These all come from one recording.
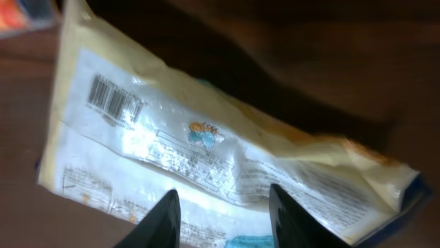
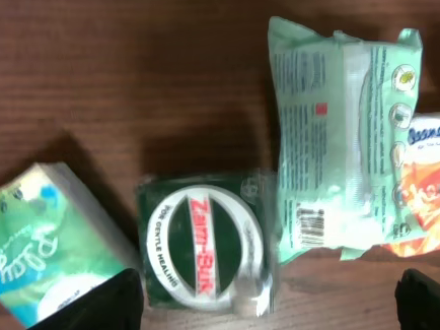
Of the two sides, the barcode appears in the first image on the left.
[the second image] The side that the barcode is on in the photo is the right.
